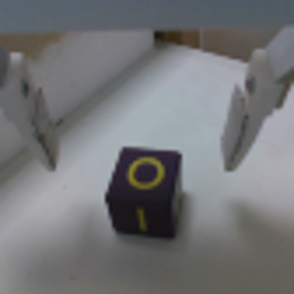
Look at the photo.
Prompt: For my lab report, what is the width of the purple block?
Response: about 33 millimetres

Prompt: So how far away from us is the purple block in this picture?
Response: about 171 millimetres

